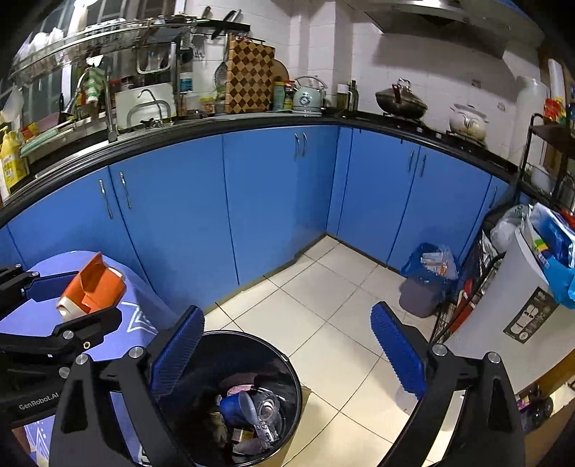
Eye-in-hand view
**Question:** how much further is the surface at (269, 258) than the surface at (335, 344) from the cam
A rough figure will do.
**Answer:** 252 millimeters.

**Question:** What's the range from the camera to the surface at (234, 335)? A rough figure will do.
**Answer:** 315 millimeters.

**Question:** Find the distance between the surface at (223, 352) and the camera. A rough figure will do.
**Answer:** 348 millimeters.

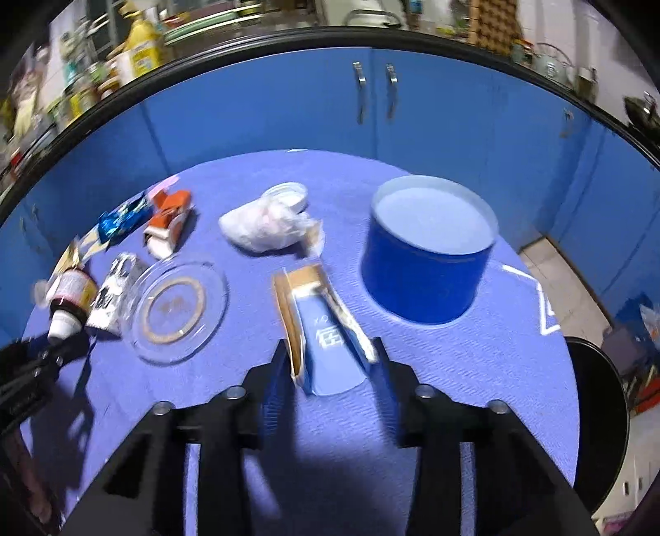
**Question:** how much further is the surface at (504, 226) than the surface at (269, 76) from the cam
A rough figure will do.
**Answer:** 472 millimeters.

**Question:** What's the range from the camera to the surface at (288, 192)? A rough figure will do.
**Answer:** 208 millimeters.

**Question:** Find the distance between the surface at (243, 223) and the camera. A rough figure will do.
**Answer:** 171 millimeters.

